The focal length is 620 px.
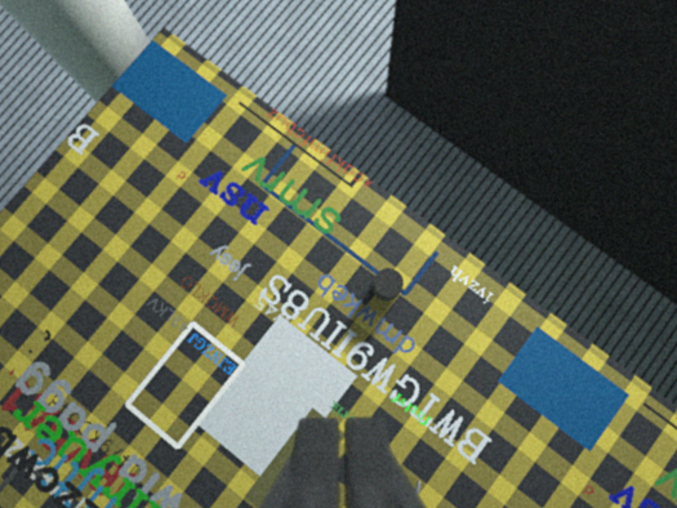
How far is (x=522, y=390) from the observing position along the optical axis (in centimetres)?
40.3

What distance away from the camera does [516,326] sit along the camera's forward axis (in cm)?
41.1

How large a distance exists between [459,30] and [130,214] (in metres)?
0.59

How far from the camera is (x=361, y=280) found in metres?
0.42

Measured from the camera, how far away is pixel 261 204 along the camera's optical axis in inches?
16.95

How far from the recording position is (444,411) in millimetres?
402

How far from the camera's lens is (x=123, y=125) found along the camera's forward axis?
44.4 centimetres

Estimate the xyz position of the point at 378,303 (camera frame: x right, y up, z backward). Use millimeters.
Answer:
(27, -34, -416)

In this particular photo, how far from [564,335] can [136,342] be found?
0.29 m

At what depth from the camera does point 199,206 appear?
0.43 m

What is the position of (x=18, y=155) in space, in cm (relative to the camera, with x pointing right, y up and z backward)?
(-62.5, 19.2, -121.2)

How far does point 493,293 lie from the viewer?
41.5 cm

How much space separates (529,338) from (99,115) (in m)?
0.34

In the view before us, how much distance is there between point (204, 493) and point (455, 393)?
0.18m

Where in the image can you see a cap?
(387, 284)
